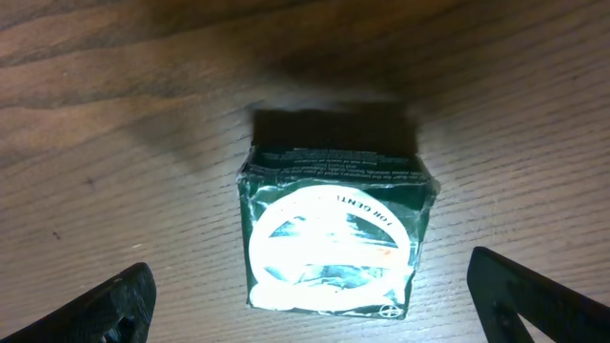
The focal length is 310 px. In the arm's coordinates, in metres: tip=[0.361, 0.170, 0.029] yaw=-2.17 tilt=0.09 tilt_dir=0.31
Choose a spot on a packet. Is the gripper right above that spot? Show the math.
Packet: at (333, 233)
Spot straight below the gripper: (304, 254)
Gap right in the picture ≈ 0.010 m
Gap up in the picture ≈ 0.008 m
Picture right, in the arm's axes = (cos(yaw), sin(yaw)) = (cos(-2.17), sin(-2.17)) = (-0.564, -0.826)
Picture up, in the arm's axes = (-sin(yaw), cos(yaw)) = (0.826, -0.564)
Move = gap right * picture right + gap up * picture up = 0.010 * (-0.564, -0.826) + 0.008 * (0.826, -0.564) = (0.001, -0.013) m
New position = tip + move = (0.361, 0.170) + (0.001, -0.013) = (0.362, 0.157) m
Length of the move = sqrt(0.001^2 + (-0.013)^2) = 0.013 m
Lined up (within 0.02 m)? 0.013 < 0.02, so yes
